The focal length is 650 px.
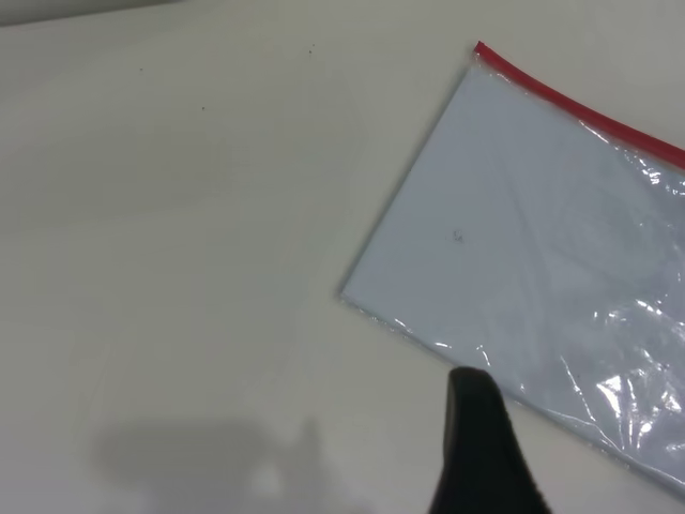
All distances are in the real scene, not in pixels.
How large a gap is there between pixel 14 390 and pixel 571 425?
35.5cm

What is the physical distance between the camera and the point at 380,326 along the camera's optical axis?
1.469ft

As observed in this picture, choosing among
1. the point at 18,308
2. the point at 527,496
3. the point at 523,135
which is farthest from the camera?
the point at 523,135

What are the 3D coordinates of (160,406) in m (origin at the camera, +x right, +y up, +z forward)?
(-0.117, -0.088, 0.408)

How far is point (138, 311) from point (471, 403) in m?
0.352

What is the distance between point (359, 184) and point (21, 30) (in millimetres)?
263

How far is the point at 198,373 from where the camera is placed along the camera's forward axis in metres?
0.418

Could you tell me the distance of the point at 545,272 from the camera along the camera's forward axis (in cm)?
47.9

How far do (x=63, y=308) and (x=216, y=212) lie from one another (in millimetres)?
115

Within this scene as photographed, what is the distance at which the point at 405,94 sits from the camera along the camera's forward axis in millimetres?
506

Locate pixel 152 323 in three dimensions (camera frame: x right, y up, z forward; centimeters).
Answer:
(-12.7, -3.8, 42.3)

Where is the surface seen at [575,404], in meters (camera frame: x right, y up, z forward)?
(0.154, -0.095, 0.451)

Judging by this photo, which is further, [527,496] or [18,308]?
[18,308]

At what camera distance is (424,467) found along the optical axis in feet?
1.389

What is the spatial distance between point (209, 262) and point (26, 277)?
11.3 centimetres

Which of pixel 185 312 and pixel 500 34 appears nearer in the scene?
pixel 185 312

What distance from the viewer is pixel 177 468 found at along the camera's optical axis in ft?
1.309

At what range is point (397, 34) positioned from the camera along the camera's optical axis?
0.522 metres

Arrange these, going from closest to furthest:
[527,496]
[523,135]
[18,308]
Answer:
[527,496] → [18,308] → [523,135]

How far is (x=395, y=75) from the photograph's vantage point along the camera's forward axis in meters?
0.510

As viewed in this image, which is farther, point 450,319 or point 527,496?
point 450,319

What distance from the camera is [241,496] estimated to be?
0.400 metres

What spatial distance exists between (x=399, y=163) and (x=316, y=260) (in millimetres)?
101
